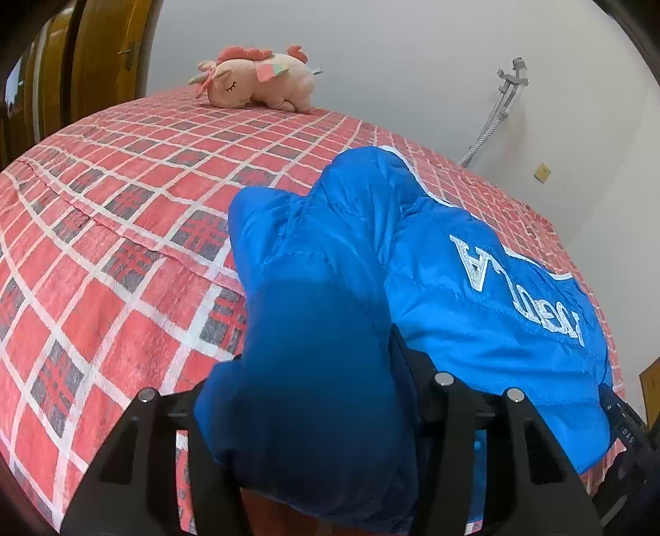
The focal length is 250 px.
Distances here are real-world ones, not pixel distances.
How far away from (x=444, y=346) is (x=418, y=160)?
52.2cm

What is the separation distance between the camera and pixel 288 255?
117mm

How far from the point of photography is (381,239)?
0.484 feet

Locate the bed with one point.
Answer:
(103, 256)

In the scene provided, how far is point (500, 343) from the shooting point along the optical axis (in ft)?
0.40

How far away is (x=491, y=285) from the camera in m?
0.15

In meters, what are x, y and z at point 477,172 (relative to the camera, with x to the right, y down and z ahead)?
(0.721, -0.488, 1.040)

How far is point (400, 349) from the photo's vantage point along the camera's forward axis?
3.75 inches

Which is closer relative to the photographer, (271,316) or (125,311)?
(271,316)

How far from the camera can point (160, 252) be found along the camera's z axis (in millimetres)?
148

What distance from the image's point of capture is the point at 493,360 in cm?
11.9

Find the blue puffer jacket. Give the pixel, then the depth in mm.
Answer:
[474,297], 137 mm

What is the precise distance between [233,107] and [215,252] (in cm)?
47.6

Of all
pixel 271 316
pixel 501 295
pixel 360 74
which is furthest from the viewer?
pixel 360 74

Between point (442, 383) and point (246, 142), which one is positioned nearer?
point (442, 383)

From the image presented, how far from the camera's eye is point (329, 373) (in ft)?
0.24

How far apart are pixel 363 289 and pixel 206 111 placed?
515mm

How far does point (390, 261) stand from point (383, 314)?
0.04 metres

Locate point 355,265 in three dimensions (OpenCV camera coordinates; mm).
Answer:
(12, -3, 121)
